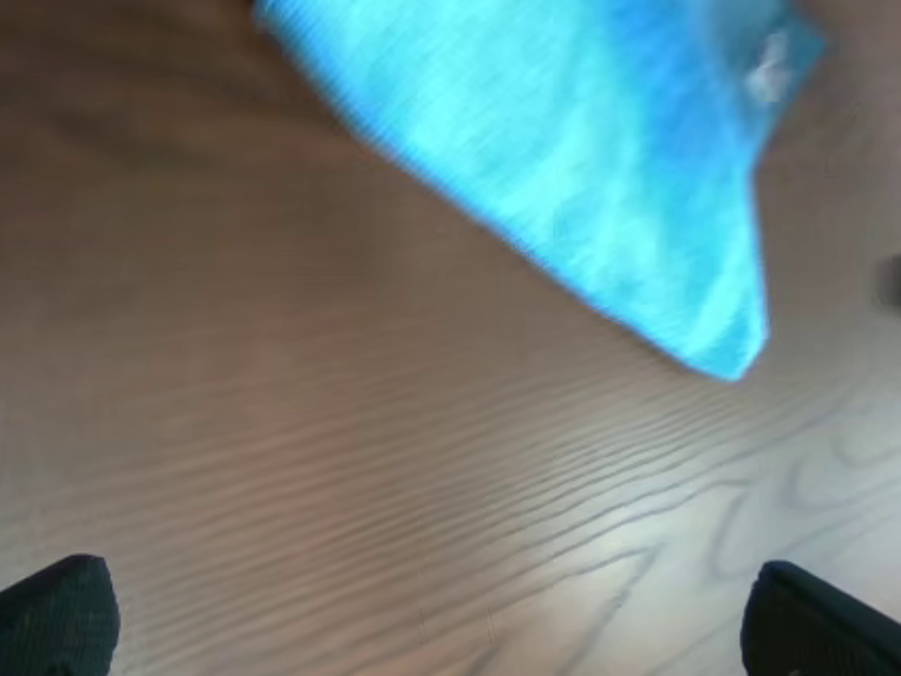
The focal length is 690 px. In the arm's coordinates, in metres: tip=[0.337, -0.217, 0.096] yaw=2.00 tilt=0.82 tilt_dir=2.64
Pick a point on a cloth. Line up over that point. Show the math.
Cloth: pixel (571, 90)
Where the gripper would land: (146, 476)
Gap right in the image ~ 0.158 m
Gap up in the image ~ 0.137 m
Image right, in the arm's axes = (cos(yaw), sin(yaw)) = (cos(2.00), sin(2.00)) = (-0.416, 0.909)
Image up, in the arm's axes = (-sin(yaw), cos(yaw)) = (-0.909, -0.416)
Move = gap right * image right + gap up * image up = 0.158 * (-0.416, 0.909) + 0.137 * (-0.909, -0.416) = (-0.190, 0.087) m
Goal = tip + move = (0.337, -0.217) + (-0.190, 0.087) = (0.147, -0.130) m
Distance to move = sqrt((-0.190)**2 + 0.087**2) = 0.209 m
Lined up to begin with (within 0.02 m)? 0.209 >= 0.02, so no
